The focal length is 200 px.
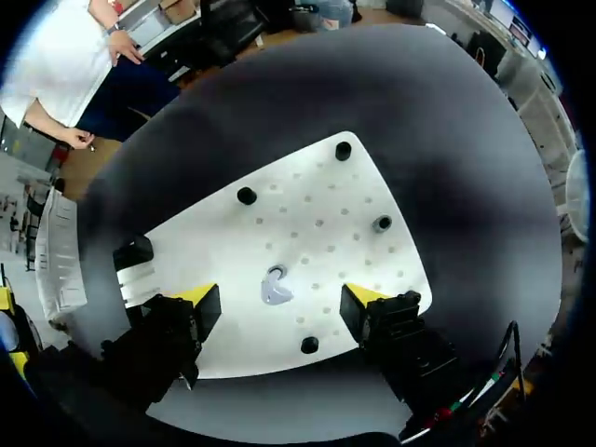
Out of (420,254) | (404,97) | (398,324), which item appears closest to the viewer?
(398,324)

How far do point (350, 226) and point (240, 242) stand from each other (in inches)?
3.24

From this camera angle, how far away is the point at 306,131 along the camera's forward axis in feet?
0.53

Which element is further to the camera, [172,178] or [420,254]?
[172,178]

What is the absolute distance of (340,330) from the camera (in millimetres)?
123

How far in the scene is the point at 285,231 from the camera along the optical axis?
0.14 m

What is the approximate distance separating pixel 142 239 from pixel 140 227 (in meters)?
0.06

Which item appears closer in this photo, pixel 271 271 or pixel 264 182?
pixel 271 271

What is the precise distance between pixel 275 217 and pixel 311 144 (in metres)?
0.07

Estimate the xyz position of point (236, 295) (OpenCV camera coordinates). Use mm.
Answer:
(-39, 61, 141)

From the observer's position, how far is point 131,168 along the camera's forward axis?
20.2 centimetres

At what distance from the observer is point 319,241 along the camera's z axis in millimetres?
137

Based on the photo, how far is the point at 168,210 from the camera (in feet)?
0.57

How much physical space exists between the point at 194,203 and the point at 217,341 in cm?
12.6

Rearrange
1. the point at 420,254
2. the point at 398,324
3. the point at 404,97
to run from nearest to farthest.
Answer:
the point at 398,324 < the point at 420,254 < the point at 404,97

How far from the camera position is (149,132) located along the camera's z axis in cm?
20.7

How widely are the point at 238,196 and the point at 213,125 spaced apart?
100 millimetres

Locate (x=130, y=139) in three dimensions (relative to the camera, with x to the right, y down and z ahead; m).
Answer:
(-0.244, -0.122, 0.217)

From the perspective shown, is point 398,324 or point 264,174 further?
point 264,174

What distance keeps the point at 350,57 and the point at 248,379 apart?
1.183 feet

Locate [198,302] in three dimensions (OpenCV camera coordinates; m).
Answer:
(-0.043, 0.041, 0.083)

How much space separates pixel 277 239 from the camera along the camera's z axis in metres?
0.14

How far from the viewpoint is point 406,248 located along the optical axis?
12.5cm
